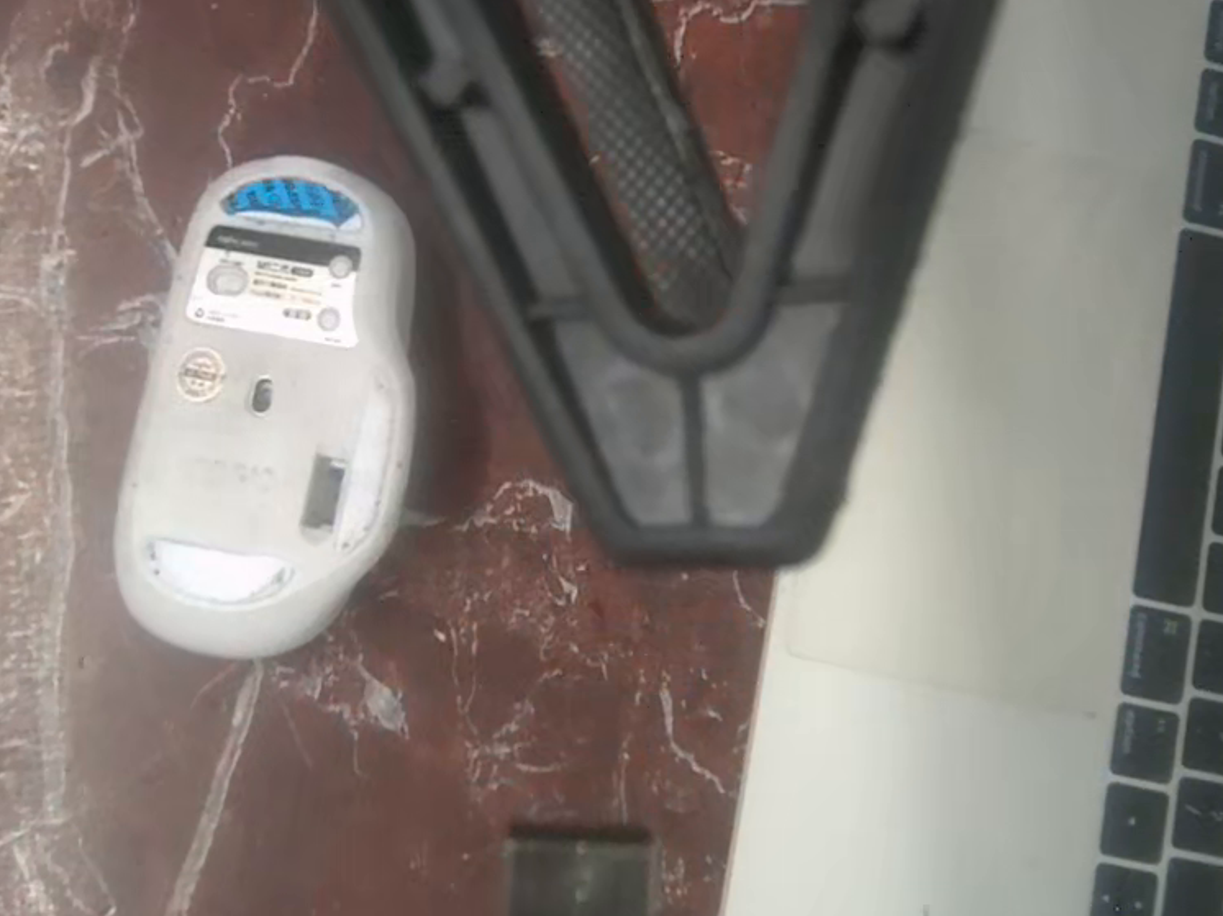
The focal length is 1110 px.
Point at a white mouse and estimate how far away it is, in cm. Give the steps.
Position in the image: (266, 471)
Endpoints: (147, 381), (412, 442)
Apparent span = √((412 − 147)² + (442 − 381)²) = 272 px
Physical span ≈ 6.3 cm
Distance = focal length × physical span ÷ apparent span = 1110 × 6.3 ÷ 272 = 25.7 cm
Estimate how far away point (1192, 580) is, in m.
0.291
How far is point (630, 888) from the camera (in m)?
0.089
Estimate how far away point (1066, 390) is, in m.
0.294
